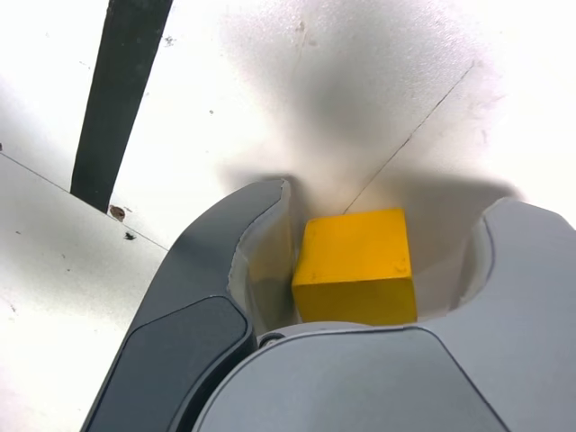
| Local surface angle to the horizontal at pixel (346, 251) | 89° |
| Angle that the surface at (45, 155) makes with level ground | 0° |
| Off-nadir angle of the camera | 36° |
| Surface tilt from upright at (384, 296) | 85° |
